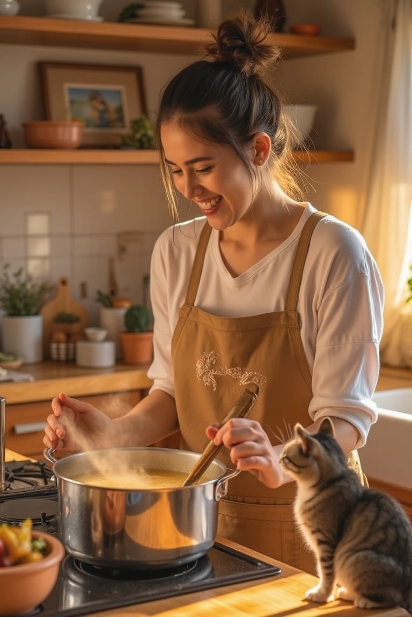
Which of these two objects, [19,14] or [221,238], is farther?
[19,14]

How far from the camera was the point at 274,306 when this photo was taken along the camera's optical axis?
5.83 ft

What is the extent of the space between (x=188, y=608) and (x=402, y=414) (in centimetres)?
154

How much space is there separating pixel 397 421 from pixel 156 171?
5.83 feet

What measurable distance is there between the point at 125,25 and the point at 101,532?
2466 millimetres

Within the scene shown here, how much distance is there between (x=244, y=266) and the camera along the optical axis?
185 cm

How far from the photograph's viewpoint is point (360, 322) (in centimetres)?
163

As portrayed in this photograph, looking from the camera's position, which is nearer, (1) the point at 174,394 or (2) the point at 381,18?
(1) the point at 174,394

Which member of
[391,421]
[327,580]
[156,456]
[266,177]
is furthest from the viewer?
[391,421]

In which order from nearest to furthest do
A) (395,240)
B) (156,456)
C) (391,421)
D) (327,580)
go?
(327,580), (156,456), (391,421), (395,240)

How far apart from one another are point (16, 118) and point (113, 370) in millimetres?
1016

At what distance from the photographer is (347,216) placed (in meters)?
3.84

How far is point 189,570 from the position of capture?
1344 mm

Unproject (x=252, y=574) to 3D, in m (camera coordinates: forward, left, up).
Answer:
(1.33, -0.06, -0.37)

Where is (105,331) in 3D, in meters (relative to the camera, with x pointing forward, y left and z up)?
(3.54, 0.37, -0.08)

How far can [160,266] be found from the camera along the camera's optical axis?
1960 mm

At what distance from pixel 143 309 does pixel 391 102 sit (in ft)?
3.89

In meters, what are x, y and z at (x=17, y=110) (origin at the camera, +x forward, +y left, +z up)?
(3.58, 0.70, 0.74)

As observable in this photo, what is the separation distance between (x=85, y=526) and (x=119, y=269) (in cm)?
265

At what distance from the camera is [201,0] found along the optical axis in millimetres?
3744

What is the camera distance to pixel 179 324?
1.91m

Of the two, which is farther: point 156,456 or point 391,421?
point 391,421

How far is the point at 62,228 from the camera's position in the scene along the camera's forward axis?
3.75m
